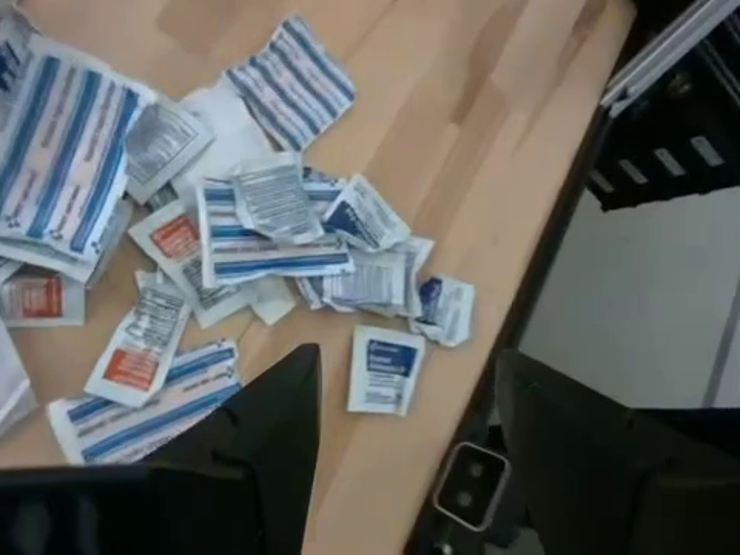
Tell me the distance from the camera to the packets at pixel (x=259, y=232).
About 10 inches
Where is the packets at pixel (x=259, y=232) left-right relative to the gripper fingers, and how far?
Left 3 inches
